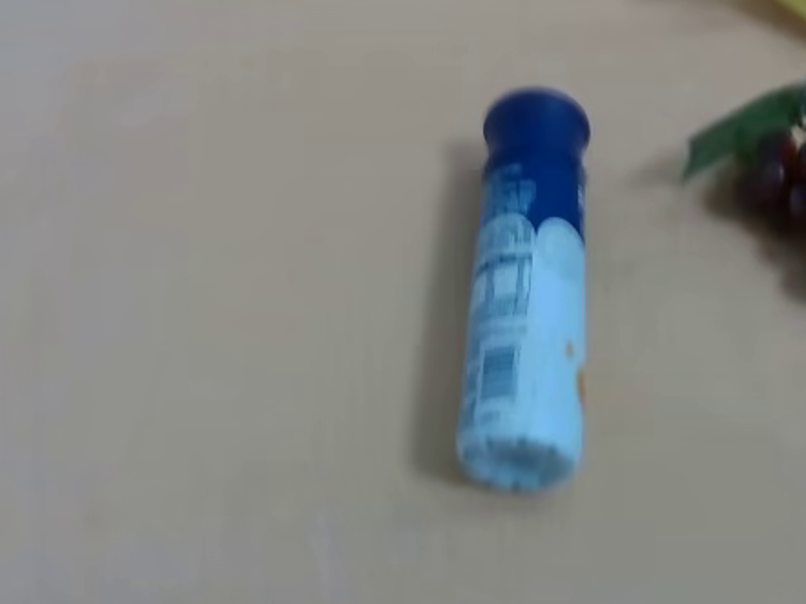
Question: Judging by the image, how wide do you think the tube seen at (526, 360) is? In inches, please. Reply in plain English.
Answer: 1.8 inches, roughly.

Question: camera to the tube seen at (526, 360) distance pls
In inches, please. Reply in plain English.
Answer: It's roughly 16.8 inches from the lens.

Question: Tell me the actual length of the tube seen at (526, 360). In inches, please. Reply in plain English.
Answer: Approximately 7.0 inches.

